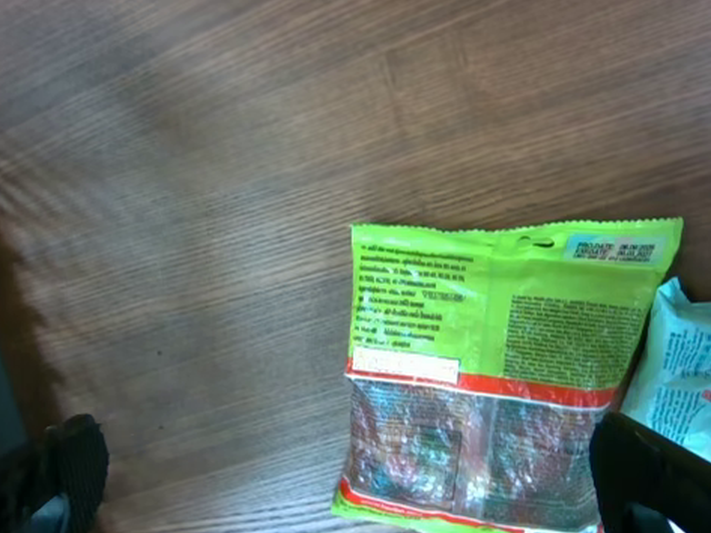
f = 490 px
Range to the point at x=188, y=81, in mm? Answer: About 256 millimeters.
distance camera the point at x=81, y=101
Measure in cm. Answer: About 26.5 centimeters.
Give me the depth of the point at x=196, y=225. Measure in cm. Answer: About 26.5 centimeters.
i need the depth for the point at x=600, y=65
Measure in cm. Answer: About 22.9 centimeters.
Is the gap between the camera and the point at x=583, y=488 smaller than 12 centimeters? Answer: No.
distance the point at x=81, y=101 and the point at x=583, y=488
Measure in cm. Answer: About 32.3 centimeters.
